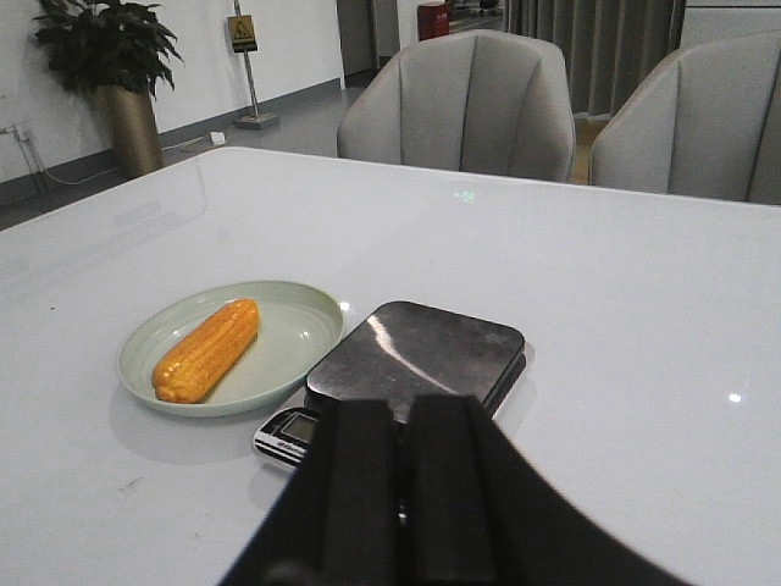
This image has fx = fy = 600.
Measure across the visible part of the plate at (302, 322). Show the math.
Actual size ≈ 19.1 cm
Edge pixels: (120, 377), (342, 321)
Size in pixels = √((342 − 120)² + (377 − 321)²) = 229 px
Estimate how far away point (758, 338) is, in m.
0.526
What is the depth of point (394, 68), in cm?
126.4
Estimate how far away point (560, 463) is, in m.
0.416
